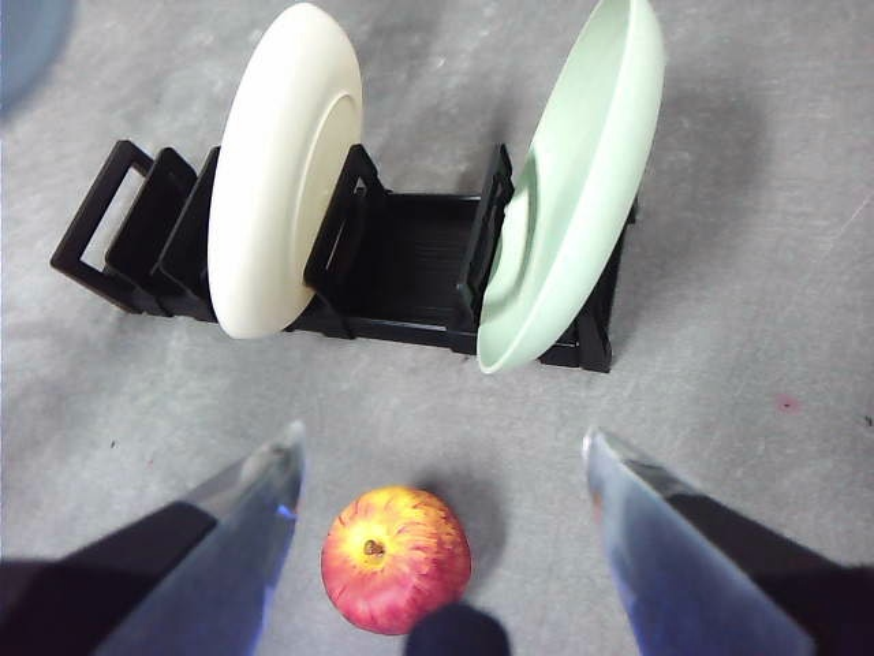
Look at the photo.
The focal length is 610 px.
Find the true width of the apple @ (x=398, y=558). Measure in centimeters.
7.2 cm

distance the apple @ (x=398, y=558) and the cream plate @ (x=280, y=170)
Measure in centimeters.
19.4 cm

Please tell me the depth of the apple @ (x=398, y=558) as seen from the camera. Measure in centimeters.
29.4 cm

